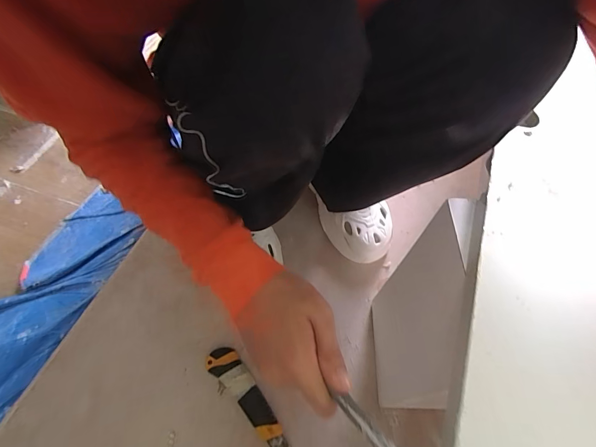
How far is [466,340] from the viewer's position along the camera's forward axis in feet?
0.69

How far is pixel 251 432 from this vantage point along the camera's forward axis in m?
0.42

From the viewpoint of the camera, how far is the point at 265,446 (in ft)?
1.36

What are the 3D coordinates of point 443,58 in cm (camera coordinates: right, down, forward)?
(12.3, -13.8, 29.0)

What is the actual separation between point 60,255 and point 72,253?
18 mm

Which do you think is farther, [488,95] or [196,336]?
[196,336]

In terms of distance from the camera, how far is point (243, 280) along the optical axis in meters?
0.27

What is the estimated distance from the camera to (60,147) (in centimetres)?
71.5

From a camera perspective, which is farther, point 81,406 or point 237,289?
point 81,406

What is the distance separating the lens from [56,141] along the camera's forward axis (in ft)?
2.37

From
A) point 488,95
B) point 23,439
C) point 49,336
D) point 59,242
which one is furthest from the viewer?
point 59,242

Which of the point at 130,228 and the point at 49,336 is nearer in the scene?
the point at 49,336

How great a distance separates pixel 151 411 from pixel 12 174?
1.741ft

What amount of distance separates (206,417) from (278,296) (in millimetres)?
271

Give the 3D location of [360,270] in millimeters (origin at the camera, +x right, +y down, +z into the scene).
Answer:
(104, 79, 555)

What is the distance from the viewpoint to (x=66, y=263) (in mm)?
562

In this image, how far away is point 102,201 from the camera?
624 mm

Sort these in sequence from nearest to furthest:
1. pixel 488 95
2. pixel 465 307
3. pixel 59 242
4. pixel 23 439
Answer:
pixel 465 307, pixel 488 95, pixel 23 439, pixel 59 242

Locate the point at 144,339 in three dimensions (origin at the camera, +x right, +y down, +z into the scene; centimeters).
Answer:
(-21.4, 16.3, 47.8)

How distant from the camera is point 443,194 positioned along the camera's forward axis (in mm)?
652

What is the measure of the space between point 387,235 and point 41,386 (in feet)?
1.70

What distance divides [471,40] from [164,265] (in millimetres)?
482

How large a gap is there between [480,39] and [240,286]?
266mm
